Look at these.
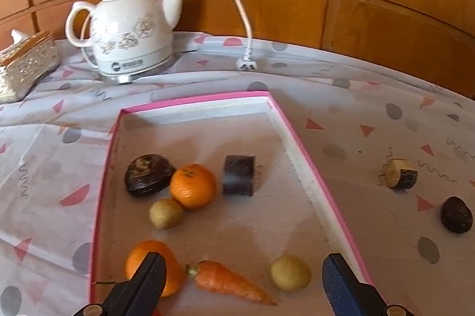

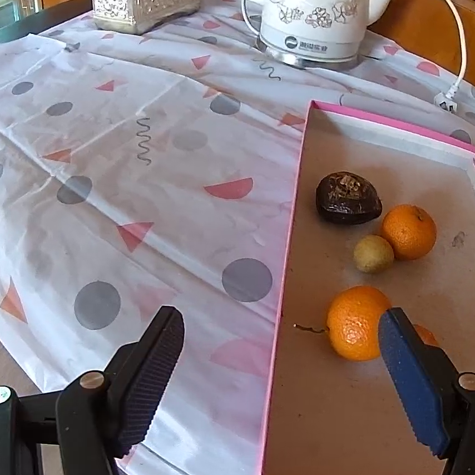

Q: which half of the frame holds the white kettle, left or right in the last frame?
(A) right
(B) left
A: A
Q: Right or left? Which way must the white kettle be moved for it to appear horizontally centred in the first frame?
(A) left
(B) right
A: B
